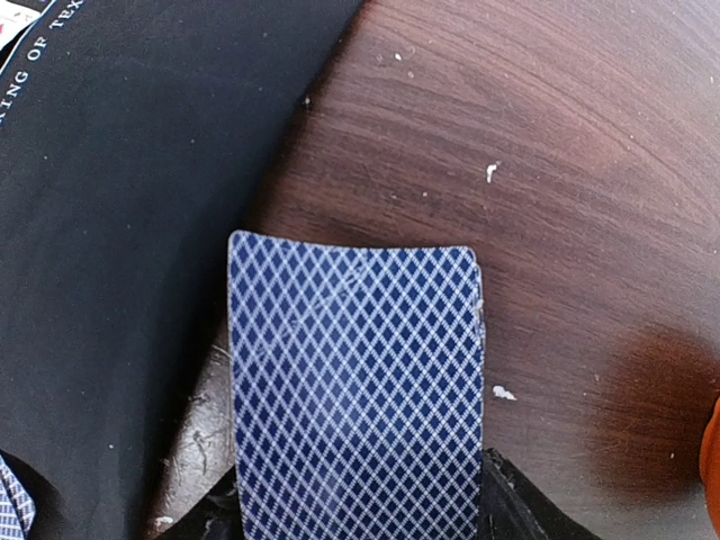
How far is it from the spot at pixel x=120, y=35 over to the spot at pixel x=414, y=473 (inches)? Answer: 6.2 inches or so.
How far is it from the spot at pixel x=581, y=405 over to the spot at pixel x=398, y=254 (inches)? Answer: 3.4 inches or so.
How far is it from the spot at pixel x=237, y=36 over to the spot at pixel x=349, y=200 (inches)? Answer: 2.5 inches or so.
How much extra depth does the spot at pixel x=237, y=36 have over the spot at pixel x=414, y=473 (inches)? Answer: About 1.0 inches further away.
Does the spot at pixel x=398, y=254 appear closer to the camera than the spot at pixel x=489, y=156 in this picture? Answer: yes
